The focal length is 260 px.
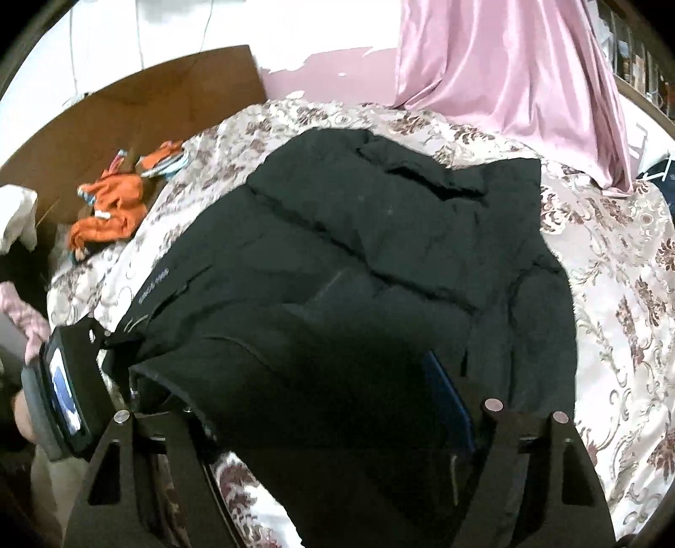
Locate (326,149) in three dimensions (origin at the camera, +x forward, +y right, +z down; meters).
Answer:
(0.422, -0.022, -0.245)

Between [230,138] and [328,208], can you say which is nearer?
[328,208]

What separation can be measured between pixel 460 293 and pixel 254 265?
0.746ft

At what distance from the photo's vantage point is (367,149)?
44.0cm

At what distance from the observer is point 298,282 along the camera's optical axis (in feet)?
0.910

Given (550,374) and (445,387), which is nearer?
(445,387)

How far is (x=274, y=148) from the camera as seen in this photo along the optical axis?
766mm

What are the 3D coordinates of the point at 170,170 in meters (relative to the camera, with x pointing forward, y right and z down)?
(0.725, -0.608, -0.414)

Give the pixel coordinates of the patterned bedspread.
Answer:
[625, 295]

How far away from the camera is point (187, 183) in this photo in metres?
0.627

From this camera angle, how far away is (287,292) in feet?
0.872

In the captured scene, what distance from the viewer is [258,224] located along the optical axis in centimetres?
32.8

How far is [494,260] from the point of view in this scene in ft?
0.883

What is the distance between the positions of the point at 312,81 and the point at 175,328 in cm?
144.5

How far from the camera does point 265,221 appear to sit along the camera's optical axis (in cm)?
33.2

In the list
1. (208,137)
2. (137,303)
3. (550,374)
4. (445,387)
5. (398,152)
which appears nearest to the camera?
(445,387)

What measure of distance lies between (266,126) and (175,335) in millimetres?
1092

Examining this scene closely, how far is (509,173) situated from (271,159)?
1.328 ft
